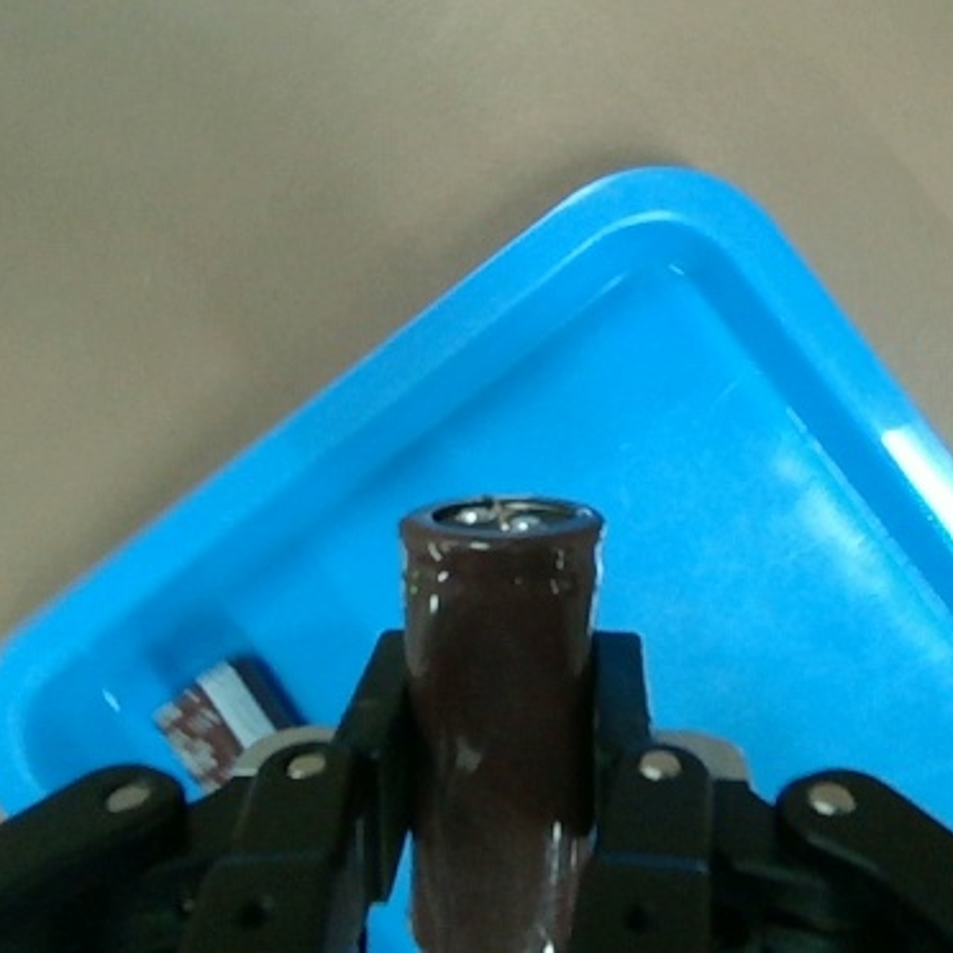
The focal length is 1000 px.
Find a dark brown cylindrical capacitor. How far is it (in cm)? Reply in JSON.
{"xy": [500, 710], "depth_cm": 13.0}
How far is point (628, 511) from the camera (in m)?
0.284
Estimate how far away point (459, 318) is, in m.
0.254
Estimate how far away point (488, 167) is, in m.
0.283
